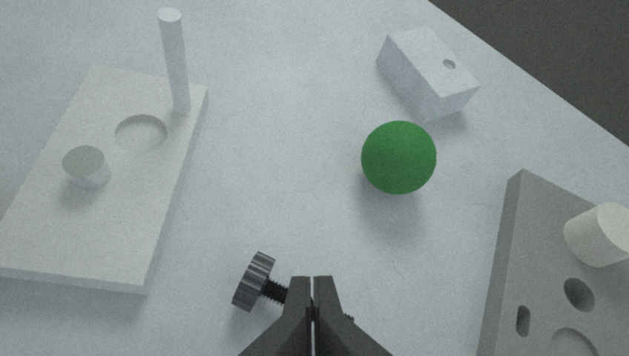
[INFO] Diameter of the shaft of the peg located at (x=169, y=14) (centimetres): 1
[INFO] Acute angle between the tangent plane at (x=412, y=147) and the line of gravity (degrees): 69
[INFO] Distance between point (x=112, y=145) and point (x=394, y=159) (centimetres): 16
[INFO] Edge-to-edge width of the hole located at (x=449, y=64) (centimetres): 1
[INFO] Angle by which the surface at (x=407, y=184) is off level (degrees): 77
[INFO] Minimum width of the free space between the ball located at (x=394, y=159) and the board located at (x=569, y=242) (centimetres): 6
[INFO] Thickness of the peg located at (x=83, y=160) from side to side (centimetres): 2
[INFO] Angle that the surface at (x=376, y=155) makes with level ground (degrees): 63
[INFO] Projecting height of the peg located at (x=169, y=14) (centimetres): 7
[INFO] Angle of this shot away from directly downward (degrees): 33
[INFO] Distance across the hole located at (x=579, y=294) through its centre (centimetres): 2
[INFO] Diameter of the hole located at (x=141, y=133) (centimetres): 3
